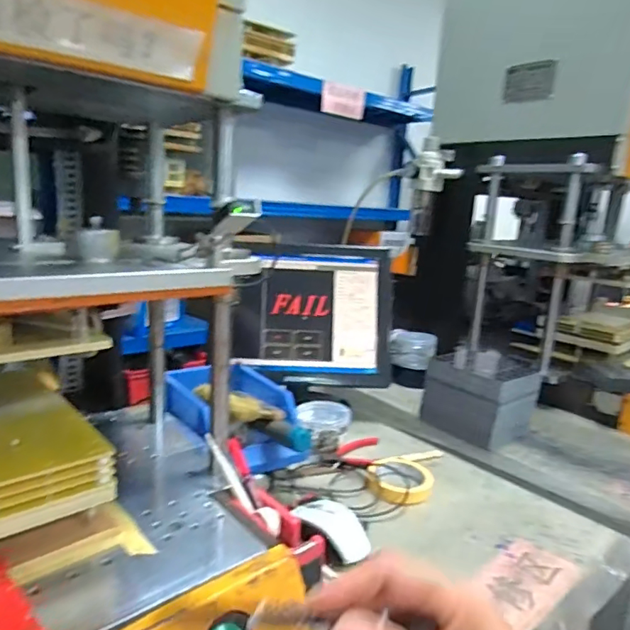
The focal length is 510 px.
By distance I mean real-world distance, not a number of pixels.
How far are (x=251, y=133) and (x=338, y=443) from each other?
6.809 ft

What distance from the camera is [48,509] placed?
0.456 m

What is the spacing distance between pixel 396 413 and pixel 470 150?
651 mm

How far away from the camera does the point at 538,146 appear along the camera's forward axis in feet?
3.609

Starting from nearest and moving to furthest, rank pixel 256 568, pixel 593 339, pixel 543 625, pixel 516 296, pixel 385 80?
pixel 256 568
pixel 543 625
pixel 593 339
pixel 516 296
pixel 385 80

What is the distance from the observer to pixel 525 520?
27.59 inches

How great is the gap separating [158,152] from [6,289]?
36.1cm

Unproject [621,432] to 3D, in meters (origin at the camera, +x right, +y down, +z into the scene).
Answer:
(0.618, 0.236, 1.028)

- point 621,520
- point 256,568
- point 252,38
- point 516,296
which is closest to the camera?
point 256,568

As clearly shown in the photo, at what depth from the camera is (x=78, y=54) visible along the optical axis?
38.0 centimetres

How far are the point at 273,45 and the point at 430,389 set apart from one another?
1480 millimetres

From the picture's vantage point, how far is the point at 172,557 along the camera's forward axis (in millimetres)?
479

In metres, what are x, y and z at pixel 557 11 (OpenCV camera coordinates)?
(0.478, -0.598, 1.007)

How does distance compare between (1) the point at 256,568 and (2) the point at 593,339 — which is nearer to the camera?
(1) the point at 256,568

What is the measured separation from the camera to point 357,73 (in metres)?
2.641

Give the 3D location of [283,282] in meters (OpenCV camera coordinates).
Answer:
(-0.061, -0.062, 0.984)

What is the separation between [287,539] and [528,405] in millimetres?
604

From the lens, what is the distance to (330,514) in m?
0.641

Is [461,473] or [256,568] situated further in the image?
[461,473]

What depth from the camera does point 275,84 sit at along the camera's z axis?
193.3 centimetres

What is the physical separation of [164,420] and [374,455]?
345 mm

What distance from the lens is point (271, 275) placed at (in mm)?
972

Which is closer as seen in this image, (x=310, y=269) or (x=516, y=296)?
(x=310, y=269)
